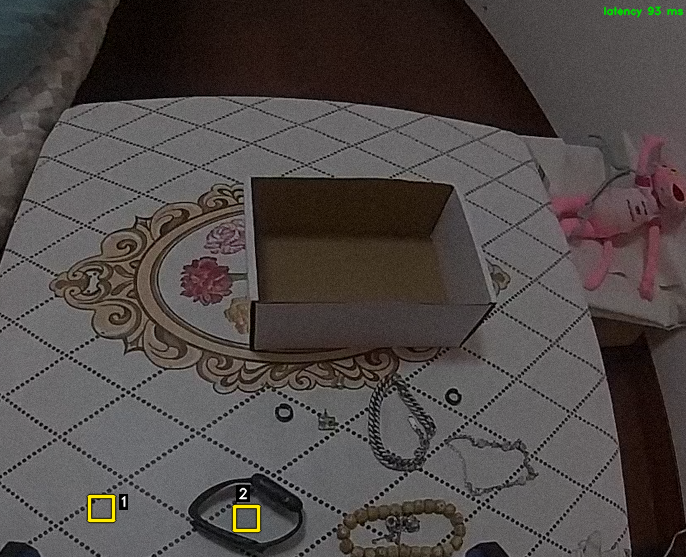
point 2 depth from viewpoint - 30.8 centimetres.
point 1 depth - 29.0 centimetres.
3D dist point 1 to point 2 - 10.2 centimetres.
